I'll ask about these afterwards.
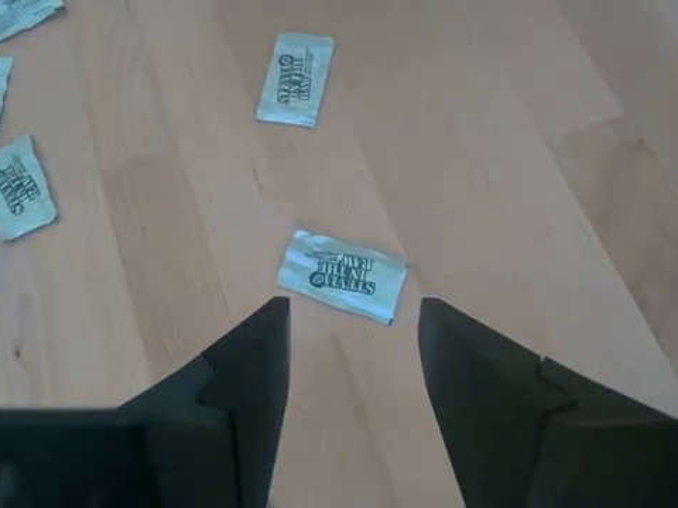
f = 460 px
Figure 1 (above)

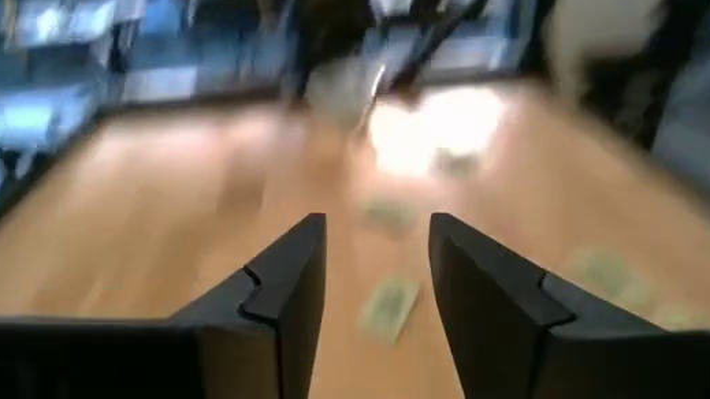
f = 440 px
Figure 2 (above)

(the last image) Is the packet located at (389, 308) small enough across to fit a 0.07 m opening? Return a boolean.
true
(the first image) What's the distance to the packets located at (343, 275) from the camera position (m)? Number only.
0.234
